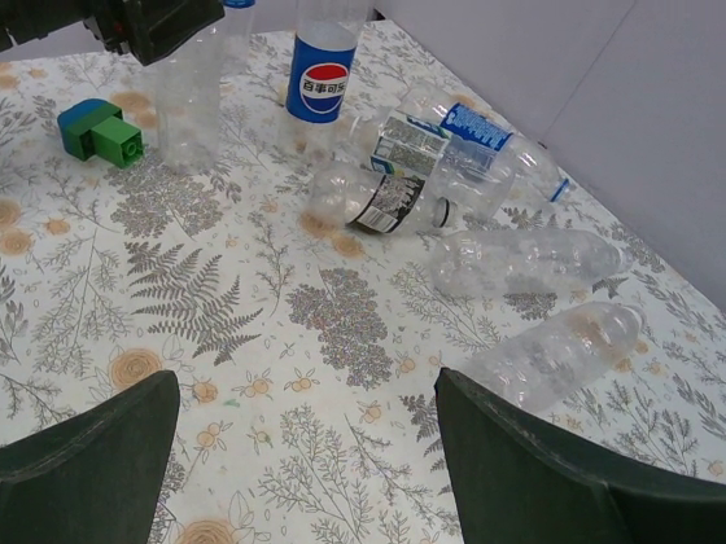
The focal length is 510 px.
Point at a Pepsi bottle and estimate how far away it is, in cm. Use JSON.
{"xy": [329, 25], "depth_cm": 44.5}
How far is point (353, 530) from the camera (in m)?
0.357
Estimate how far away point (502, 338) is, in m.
0.483
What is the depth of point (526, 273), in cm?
48.2
